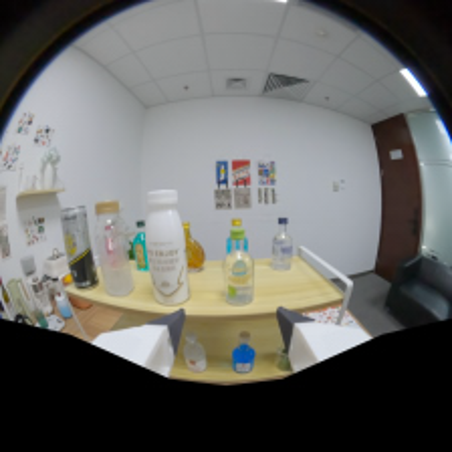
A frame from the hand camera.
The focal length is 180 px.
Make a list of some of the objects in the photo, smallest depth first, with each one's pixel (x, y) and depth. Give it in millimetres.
- white plastic bottle: [164, 231]; 199 mm
- small clear bottle: [239, 267]; 206 mm
- clear bottle with gold cap: [111, 241]; 209 mm
- small clear bottle: [243, 358]; 232 mm
- small clear bottle: [194, 356]; 233 mm
- small clear bottle: [281, 243]; 307 mm
- small clear bottle: [140, 255]; 318 mm
- clear bottle with gold cap: [194, 253]; 321 mm

